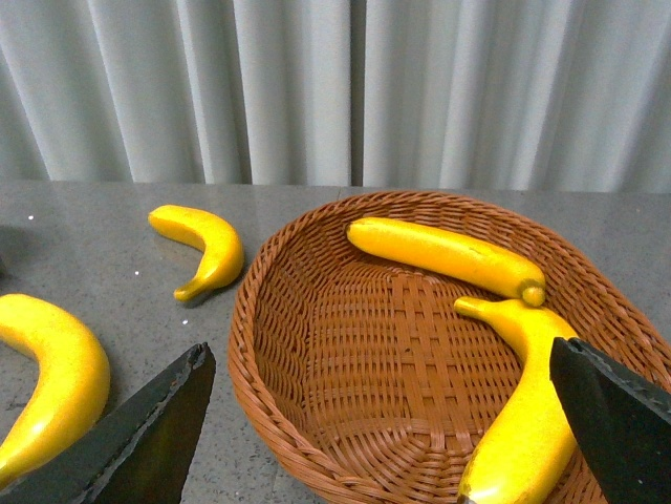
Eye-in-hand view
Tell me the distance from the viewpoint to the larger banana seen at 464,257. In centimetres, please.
About 36.1 cm from the camera.

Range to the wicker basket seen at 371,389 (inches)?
Looks like 11.0 in.

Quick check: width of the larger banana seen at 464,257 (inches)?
About 1.5 in across.

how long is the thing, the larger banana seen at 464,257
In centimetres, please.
Approximately 17.5 cm.

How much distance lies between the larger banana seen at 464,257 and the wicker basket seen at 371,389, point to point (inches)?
Close to 5.8 in.

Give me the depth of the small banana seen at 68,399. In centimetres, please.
Close to 24.3 cm.

